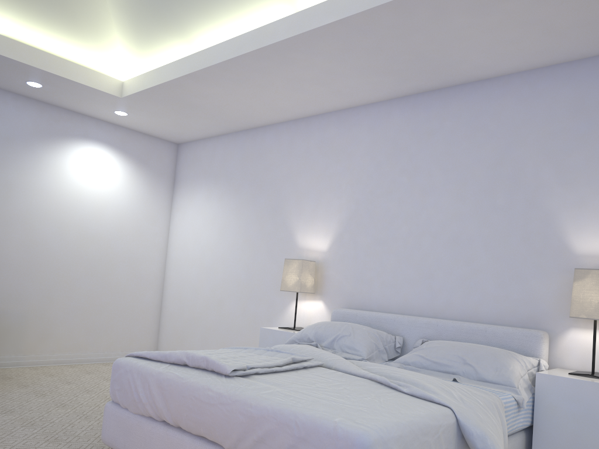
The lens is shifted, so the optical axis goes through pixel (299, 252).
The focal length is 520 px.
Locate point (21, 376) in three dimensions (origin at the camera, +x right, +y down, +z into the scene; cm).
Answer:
(-237, 106, 442)

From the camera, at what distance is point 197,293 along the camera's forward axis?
217 inches

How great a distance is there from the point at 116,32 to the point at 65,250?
6.99ft

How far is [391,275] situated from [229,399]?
84.9 inches

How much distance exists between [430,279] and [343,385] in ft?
5.32

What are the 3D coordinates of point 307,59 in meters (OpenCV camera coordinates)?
(0.06, -1.31, 3.54)

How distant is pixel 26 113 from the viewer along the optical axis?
4813mm

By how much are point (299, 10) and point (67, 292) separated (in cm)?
350

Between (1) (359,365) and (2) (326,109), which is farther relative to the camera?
(2) (326,109)

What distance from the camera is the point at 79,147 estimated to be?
204 inches

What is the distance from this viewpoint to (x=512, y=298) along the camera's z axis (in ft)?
10.9

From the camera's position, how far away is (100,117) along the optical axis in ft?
17.3

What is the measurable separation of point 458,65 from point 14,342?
4.43 meters

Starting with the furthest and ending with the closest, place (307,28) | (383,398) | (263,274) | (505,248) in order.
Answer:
(263,274) → (505,248) → (307,28) → (383,398)

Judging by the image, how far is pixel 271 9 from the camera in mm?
3443

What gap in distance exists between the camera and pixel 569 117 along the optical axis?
321 cm

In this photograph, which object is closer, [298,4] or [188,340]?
[298,4]

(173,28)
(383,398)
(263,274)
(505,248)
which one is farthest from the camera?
(263,274)

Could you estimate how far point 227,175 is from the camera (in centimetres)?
538

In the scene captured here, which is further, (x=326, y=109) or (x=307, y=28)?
(x=326, y=109)

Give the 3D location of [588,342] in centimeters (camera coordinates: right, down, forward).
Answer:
(168, 52, 301)

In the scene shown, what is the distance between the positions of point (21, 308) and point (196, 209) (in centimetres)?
196

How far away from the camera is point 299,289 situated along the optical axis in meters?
4.20
